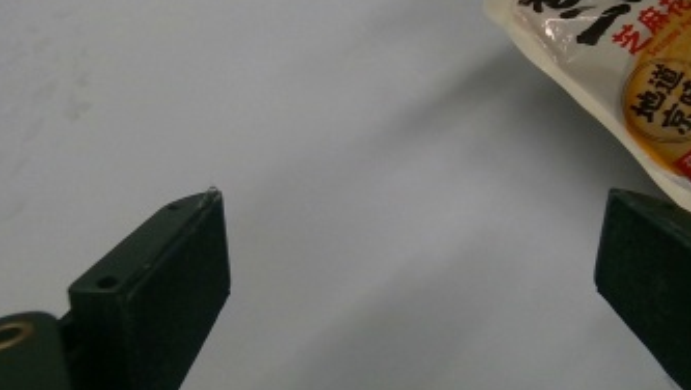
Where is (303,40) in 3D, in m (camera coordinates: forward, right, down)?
(0.221, -0.020, -0.076)

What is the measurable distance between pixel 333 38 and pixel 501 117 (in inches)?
3.63

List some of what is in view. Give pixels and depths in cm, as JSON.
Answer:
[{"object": "pouch", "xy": [671, 71], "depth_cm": 14.1}]

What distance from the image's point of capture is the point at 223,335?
0.496ft

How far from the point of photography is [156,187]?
190 mm

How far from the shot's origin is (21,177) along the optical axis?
0.684 ft

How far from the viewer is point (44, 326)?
0.212 feet

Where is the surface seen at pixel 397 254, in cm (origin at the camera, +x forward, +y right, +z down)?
(15.4, 1.8, 2.0)

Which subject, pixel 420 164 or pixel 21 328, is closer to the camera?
pixel 21 328

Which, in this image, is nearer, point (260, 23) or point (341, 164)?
point (341, 164)

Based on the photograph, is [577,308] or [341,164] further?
[341,164]

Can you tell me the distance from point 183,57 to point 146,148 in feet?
0.190

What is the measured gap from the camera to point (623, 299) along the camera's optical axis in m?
0.087

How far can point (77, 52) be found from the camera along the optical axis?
251 mm

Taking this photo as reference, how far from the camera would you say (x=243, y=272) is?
162mm

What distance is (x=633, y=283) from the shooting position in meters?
0.083

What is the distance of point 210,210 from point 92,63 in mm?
204
